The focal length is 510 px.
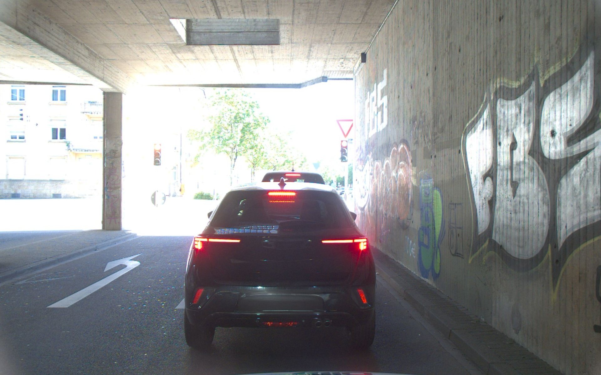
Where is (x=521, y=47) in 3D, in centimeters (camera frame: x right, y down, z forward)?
(203, -123, 475)

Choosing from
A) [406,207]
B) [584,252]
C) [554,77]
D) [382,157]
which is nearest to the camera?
[584,252]

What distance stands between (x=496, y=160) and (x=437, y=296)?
2159mm

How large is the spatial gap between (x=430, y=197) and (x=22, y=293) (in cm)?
597

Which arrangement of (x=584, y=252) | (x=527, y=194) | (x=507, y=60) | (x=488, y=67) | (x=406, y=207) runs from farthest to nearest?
(x=406, y=207) > (x=488, y=67) > (x=507, y=60) > (x=527, y=194) > (x=584, y=252)

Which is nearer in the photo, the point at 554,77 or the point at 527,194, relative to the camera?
the point at 554,77

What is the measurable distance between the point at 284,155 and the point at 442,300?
239 feet

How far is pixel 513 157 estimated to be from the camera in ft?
16.3

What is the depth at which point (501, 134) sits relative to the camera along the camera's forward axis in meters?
5.20

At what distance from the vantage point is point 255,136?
5622 centimetres

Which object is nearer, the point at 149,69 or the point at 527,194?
the point at 527,194

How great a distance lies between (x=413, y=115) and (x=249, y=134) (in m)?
54.3

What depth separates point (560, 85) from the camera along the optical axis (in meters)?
4.13

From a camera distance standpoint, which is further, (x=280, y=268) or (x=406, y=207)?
(x=406, y=207)

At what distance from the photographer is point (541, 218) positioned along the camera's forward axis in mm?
4386

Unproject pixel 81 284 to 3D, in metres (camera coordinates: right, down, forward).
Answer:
(-3.40, 1.46, 7.69)

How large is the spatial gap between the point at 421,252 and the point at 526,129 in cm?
388

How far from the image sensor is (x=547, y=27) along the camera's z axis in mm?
4334

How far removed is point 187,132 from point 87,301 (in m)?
50.5

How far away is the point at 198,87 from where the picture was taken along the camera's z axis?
57.3 ft

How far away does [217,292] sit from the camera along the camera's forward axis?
4345mm

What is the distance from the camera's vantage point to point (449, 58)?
267 inches

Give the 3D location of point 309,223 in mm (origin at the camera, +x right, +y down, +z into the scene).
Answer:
(37, 331, 4434)
